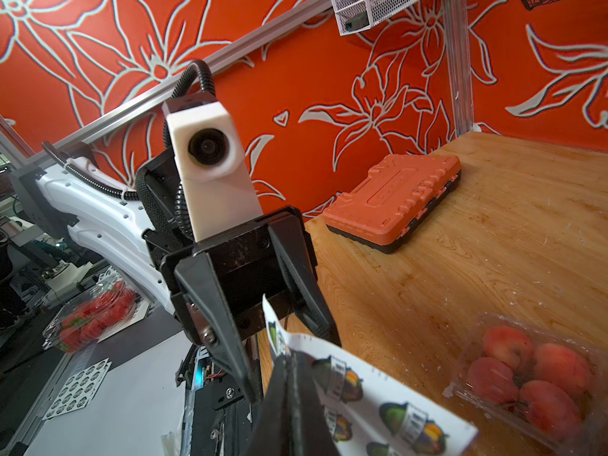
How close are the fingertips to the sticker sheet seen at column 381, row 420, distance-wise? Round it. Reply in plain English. Roughly 4 cm.
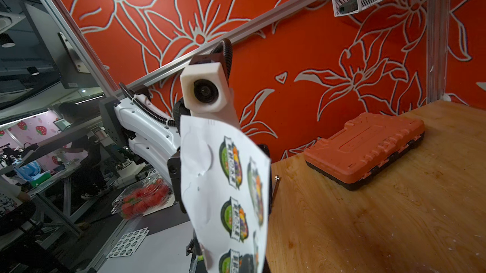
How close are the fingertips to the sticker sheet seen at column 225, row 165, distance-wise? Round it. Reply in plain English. Roughly 5 cm.
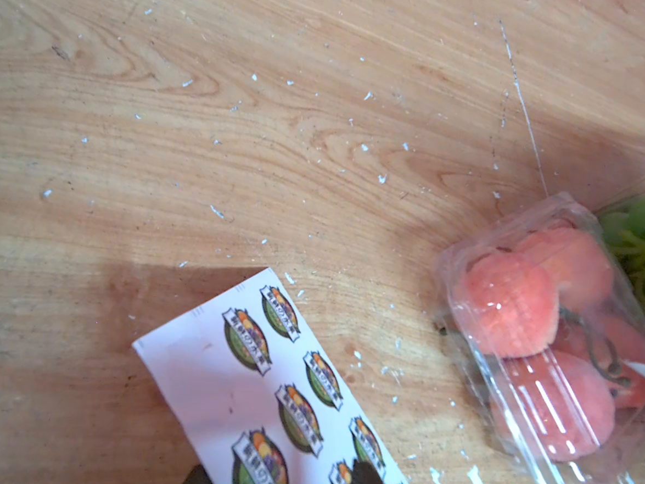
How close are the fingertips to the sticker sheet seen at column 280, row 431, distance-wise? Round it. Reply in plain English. Roughly 1 cm.
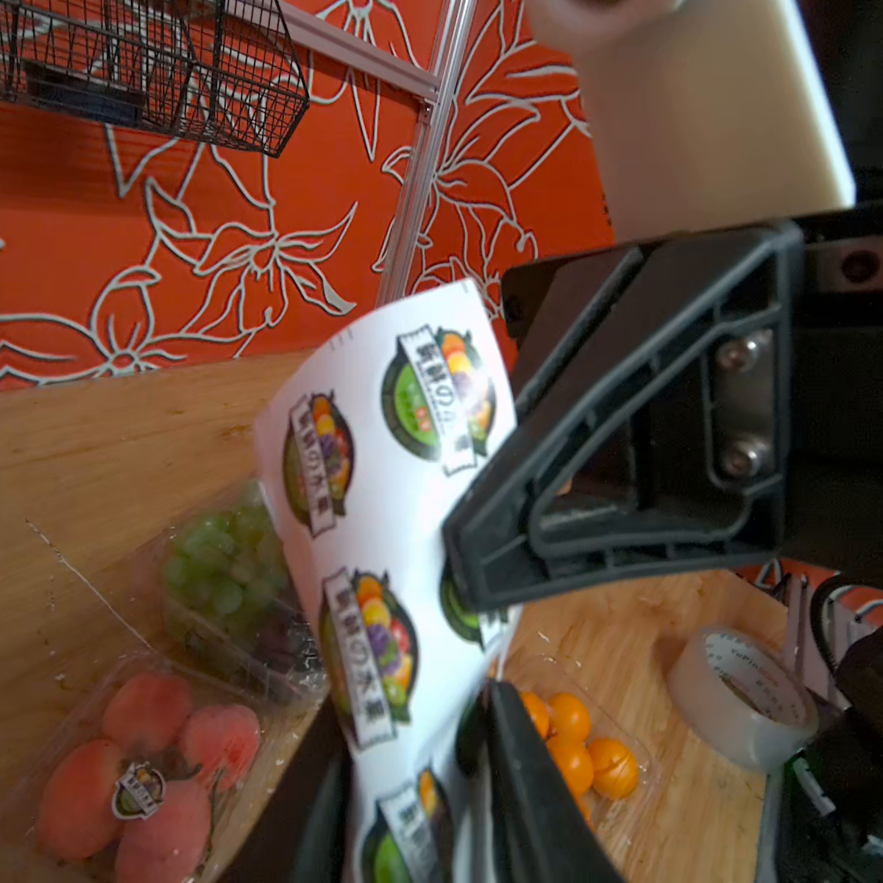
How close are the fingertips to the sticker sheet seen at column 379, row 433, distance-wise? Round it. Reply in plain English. Roughly 5 cm.
